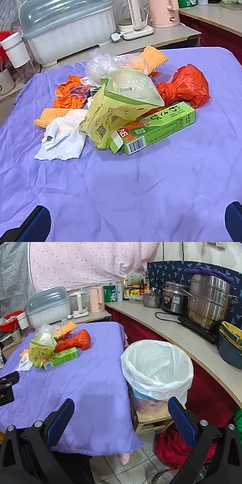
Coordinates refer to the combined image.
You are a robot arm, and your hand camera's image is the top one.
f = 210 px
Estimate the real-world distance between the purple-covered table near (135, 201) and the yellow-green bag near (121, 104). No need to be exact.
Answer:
~142 millimetres
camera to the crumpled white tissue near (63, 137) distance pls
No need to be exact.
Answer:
~426 millimetres
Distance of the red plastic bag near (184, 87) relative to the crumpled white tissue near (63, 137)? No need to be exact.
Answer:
~266 millimetres
